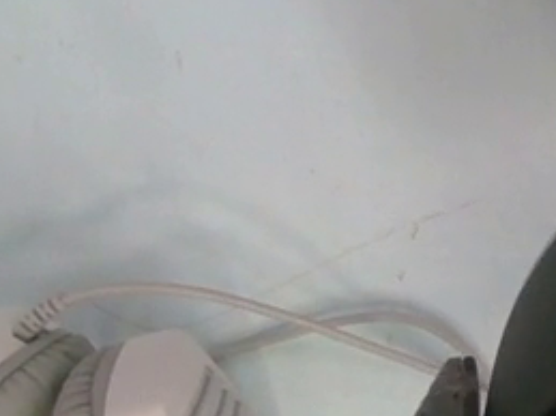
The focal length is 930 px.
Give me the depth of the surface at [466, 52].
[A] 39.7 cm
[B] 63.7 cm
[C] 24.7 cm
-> A
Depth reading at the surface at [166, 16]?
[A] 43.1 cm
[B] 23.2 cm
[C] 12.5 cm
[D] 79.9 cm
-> A
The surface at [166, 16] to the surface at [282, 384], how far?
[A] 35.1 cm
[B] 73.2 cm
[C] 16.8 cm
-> C
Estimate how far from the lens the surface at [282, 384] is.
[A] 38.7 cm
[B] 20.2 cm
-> A
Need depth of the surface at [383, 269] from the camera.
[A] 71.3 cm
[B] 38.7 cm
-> B
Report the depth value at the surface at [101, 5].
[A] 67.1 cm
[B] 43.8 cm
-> B
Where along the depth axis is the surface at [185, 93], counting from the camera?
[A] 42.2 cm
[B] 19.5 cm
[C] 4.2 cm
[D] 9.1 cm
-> A
